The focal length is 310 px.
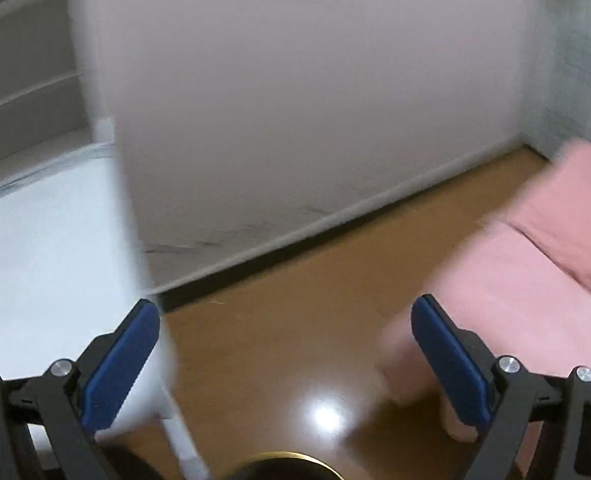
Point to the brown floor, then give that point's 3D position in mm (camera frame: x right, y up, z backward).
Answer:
(286, 313), at (-28, -229, -960)

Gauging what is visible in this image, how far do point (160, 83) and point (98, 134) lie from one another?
0.188 metres

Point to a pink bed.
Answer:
(563, 278)

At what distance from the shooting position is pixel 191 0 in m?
0.466

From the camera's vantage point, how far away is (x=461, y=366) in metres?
0.075

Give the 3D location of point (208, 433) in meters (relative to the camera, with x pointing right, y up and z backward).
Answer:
(-0.211, -0.487, -0.652)

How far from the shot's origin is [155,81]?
542 mm

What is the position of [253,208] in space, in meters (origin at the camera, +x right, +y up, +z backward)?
(-0.122, 0.091, -0.907)

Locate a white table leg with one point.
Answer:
(183, 440)

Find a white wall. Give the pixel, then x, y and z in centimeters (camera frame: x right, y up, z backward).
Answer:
(309, 61), at (4.0, 45.1, -70.2)

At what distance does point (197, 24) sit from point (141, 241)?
1.831 ft

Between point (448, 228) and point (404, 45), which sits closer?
point (404, 45)

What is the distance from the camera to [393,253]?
3.823 feet

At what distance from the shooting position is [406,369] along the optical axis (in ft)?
1.570

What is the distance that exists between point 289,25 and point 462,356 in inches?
29.78

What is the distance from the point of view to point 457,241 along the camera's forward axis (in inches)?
47.68

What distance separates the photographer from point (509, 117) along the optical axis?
1511 millimetres

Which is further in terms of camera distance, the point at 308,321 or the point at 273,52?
the point at 308,321

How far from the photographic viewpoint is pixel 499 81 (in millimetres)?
1225

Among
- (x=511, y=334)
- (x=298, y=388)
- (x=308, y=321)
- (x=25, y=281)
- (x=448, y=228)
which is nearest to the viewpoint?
(x=25, y=281)

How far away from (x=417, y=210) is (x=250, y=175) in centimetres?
88.9
